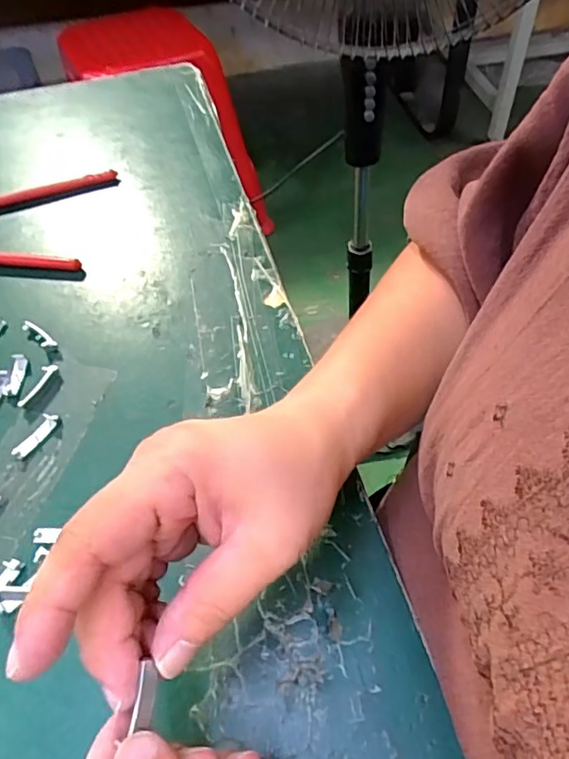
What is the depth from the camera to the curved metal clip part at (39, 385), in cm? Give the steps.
Opposite edges: (54, 364), (19, 407)
True size parallel to the image plane ~ 3.3 cm
Apparent size = sqrt((54 - 19)**2 + (407 - 364)**2) = 55 px
Focal length ~ 550 px
Depth = focal length * true size / apparent size = 550 * 3.3 / 55 = 33.0 cm
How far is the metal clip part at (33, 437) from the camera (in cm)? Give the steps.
Opposite edges: (56, 414), (15, 459)
True size parallel to the image plane ~ 3.3 cm
Apparent size = sqrt((56 - 15)**2 + (459 - 414)**2) = 61 px
Depth = focal length * true size / apparent size = 550 * 3.3 / 61 = 29.8 cm
